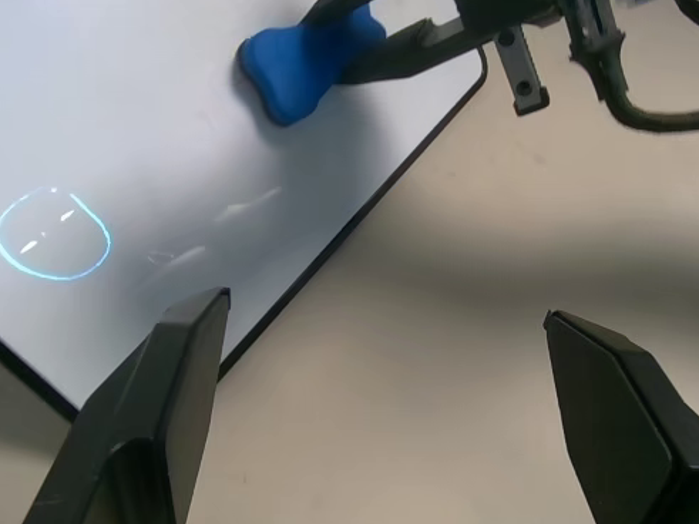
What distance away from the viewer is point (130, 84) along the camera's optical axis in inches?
8.15

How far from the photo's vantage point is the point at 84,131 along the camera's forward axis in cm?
19.5

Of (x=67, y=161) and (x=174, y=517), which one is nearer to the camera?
(x=174, y=517)

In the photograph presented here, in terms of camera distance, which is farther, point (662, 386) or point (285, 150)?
point (285, 150)

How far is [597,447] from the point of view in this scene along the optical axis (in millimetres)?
99

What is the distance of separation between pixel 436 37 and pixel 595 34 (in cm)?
11.3

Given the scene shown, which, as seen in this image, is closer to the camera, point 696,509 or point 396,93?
point 696,509

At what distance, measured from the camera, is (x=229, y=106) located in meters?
0.240

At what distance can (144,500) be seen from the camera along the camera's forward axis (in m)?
0.080

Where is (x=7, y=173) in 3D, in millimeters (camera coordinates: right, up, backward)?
(-108, 28, -177)

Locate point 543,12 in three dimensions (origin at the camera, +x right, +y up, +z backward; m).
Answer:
(0.072, 0.093, -0.215)

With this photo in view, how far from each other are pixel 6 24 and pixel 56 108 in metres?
0.027

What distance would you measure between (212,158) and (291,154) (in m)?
0.044

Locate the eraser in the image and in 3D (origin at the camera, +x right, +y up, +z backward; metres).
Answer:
(305, 57), at (-0.020, 0.091, -0.255)

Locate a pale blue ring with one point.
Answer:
(54, 232)

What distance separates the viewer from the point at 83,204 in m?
0.195

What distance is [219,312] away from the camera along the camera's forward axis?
115 millimetres

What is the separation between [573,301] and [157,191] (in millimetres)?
232

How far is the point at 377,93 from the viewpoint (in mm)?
309
